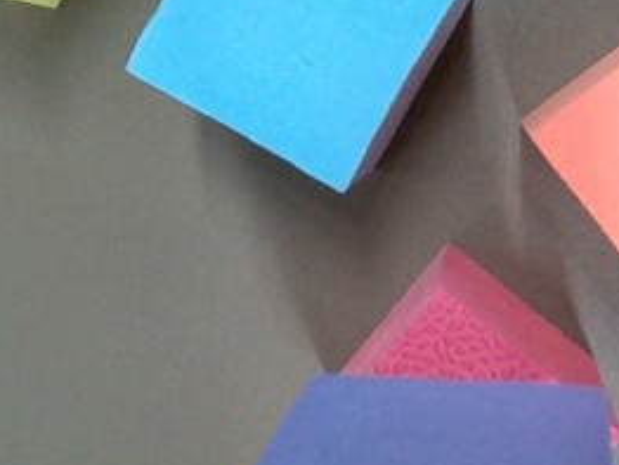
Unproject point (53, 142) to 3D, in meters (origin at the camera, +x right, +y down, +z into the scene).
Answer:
(-0.075, -0.027, 0.297)

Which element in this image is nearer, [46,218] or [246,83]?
[246,83]

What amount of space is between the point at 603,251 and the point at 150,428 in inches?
6.07

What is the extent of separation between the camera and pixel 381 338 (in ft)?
0.842

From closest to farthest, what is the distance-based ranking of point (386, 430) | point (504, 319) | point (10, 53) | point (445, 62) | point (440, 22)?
point (386, 430) → point (440, 22) → point (504, 319) → point (445, 62) → point (10, 53)

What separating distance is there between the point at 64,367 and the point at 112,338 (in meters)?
0.018

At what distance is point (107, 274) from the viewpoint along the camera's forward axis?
0.300 m

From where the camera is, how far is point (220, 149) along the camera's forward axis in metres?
0.287

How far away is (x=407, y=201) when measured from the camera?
279mm

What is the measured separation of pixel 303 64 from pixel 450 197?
0.254 ft

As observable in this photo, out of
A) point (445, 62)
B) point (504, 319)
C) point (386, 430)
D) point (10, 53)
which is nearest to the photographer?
point (386, 430)

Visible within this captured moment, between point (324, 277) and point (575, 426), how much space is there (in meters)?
0.144

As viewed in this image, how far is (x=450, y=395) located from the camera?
16.2cm

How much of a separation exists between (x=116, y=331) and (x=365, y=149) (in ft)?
0.397

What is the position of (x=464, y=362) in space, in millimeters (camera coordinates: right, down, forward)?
(38, 32, 221)

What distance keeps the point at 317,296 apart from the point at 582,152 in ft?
0.353

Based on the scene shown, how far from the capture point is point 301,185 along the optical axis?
28.4 centimetres

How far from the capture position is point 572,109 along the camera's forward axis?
20.8 cm

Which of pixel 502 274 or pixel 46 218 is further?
pixel 46 218

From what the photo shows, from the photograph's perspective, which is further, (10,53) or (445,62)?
(10,53)

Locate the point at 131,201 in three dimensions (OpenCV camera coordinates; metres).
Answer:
(-0.053, -0.009, 0.295)

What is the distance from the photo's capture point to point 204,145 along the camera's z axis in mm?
288

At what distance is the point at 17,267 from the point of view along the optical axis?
305 mm
